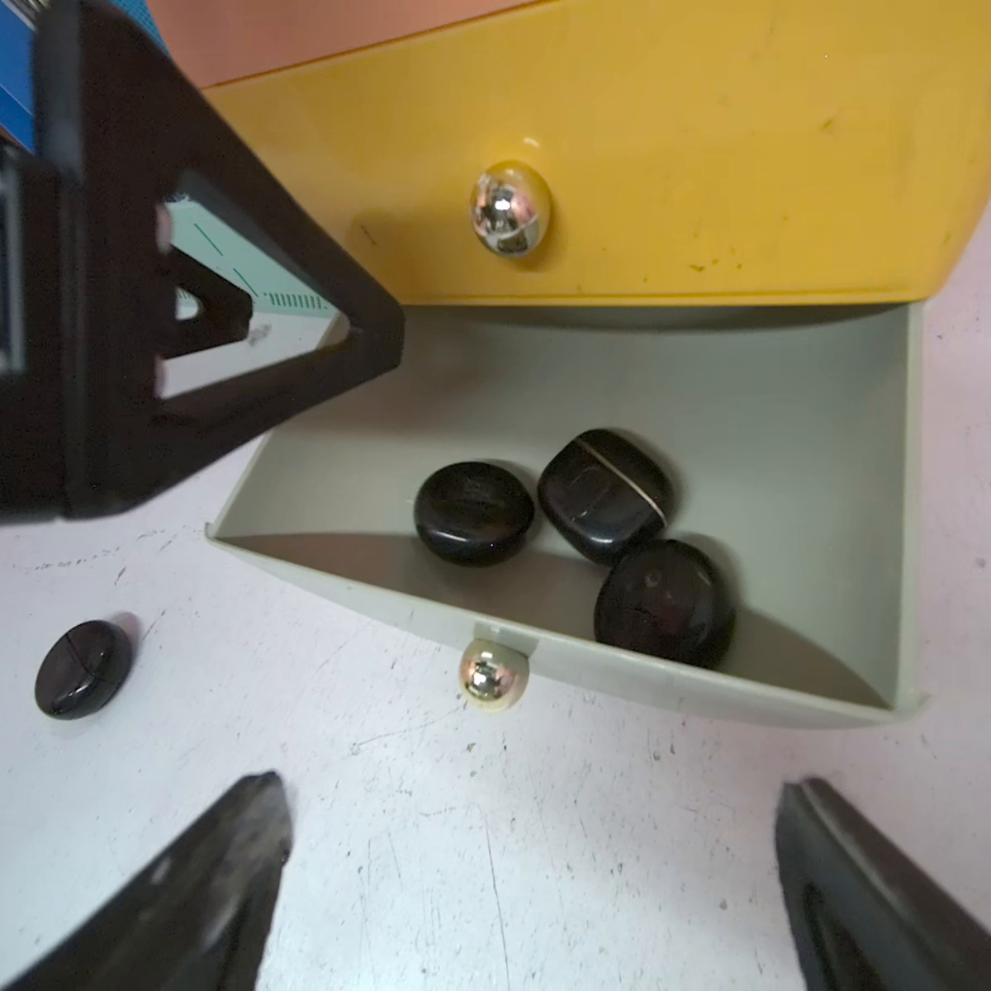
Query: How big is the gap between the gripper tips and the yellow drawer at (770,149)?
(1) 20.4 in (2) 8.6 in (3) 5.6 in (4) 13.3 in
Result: 3
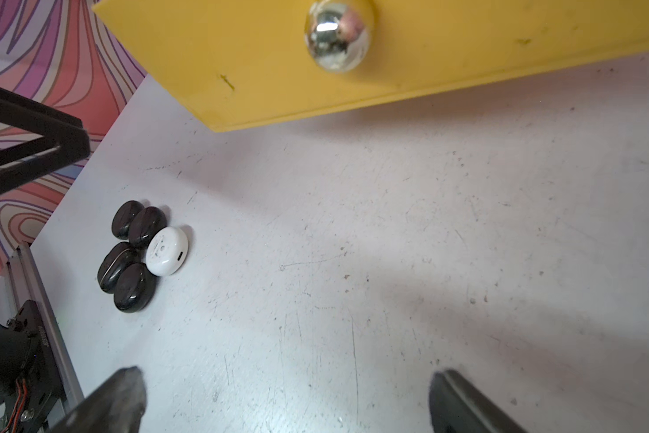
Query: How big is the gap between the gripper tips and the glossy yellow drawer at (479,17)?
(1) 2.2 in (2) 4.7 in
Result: 2
